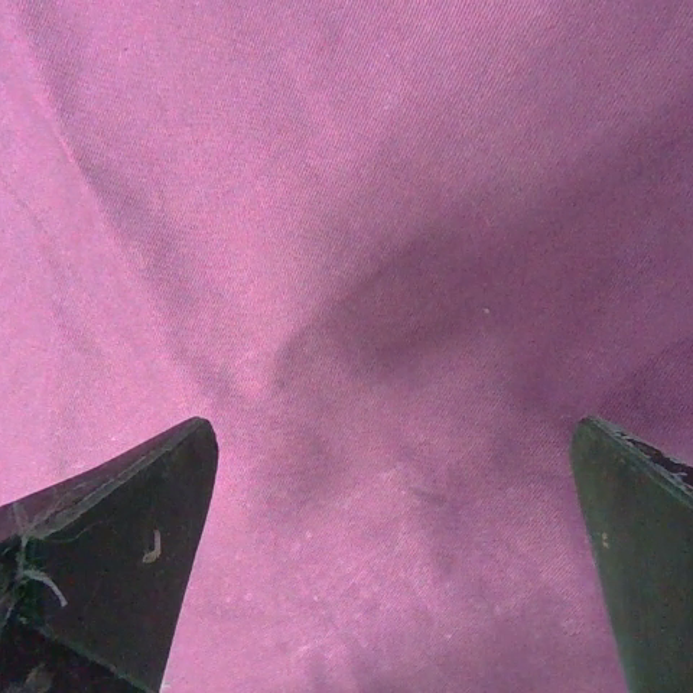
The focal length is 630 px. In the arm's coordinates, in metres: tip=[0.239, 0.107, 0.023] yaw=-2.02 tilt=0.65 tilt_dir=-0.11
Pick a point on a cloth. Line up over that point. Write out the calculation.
Cloth: at (391, 231)
Going straight down, the gripper lands at: (410, 404)
Gap right in the image ≈ -0.004 m
Gap up in the image ≈ 0.045 m
Image right, in the arm's axes = (cos(yaw), sin(yaw)) = (cos(-2.02), sin(-2.02)) = (-0.434, -0.901)
Image up, in the arm's axes = (-sin(yaw), cos(yaw)) = (0.901, -0.434)
Move = gap right × image right + gap up × image up = -0.004 × (-0.434, -0.901) + 0.045 × (0.901, -0.434) = (0.042, -0.016) m
Target = tip + move = (0.239, 0.107) + (0.042, -0.016) = (0.281, 0.091) m
Distance to move = √(0.042² + (-0.016)²) = 0.045 m
Lined up before the move (within 0.02 m)? 0.045 ≥ 0.02, so no
